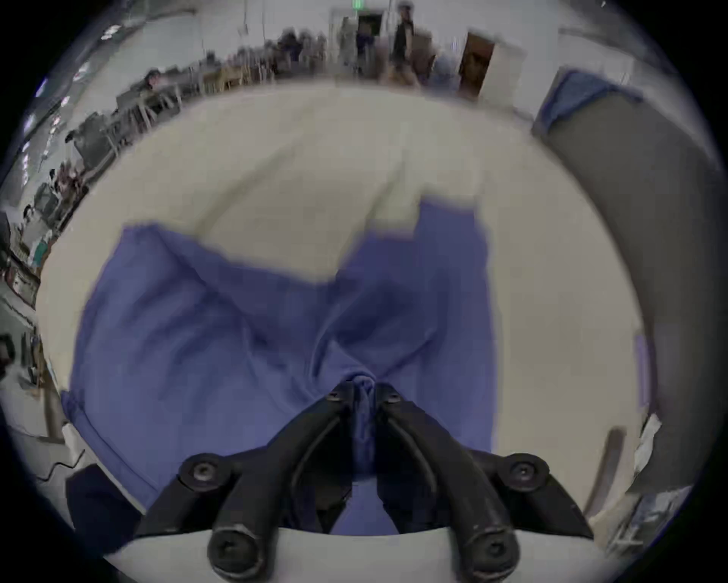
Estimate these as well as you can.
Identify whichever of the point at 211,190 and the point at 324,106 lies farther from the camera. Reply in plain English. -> Of the point at 211,190 and the point at 324,106, the one farther from the camera is the point at 324,106.
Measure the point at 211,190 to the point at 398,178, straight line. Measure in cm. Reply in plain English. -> distance from the point at 211,190 to the point at 398,178 is roughly 28.9cm
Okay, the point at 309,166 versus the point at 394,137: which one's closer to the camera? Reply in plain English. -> Between the point at 309,166 and the point at 394,137, the one that comes first in depth is the point at 309,166.
